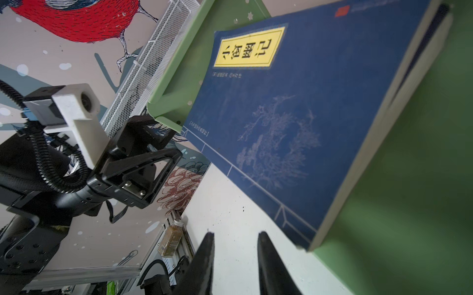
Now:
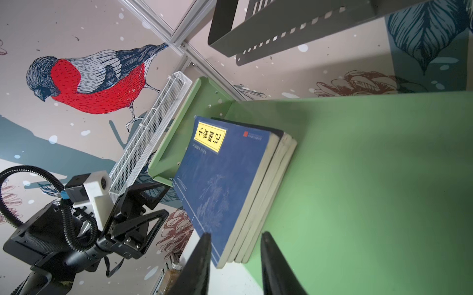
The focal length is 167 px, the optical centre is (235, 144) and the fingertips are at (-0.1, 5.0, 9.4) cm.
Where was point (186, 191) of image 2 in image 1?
[209, 136]
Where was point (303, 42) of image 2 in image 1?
out of view
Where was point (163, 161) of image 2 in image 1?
[168, 96]
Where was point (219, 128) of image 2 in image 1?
[266, 31]
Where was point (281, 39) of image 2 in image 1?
out of view
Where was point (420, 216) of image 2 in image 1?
out of view
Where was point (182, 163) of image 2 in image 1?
[195, 103]
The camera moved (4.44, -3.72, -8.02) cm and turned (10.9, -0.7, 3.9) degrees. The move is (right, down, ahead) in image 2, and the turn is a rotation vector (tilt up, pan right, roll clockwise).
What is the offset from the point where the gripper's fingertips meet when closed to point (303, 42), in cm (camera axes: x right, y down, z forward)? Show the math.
Same point in image 1: out of view, so can't triangulate
Depth ≈ 18.7 cm
Right of the camera ≈ 7.6 cm
Down from the camera ≈ -10.8 cm
From the fingertips = (right, down, depth) − fingertips = (7.6, -10.8, 18.7) − (-0.1, 5.0, 9.4) = (7.7, -15.8, 9.3) cm
Is that point where the fingertips would close? no
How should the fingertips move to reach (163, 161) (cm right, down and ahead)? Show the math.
Same point in image 1: (168, 96)
Lens distortion: small, but non-square pixels can throw off triangulation
Depth ≈ 29.6 cm
Right of the camera ≈ -12.9 cm
Down from the camera ≈ 2.7 cm
From the fingertips = (right, down, depth) − fingertips = (-12.9, 2.7, 29.6) − (-0.1, 5.0, 9.4) = (-12.8, -2.3, 20.2) cm
Is that point where the fingertips would close? no
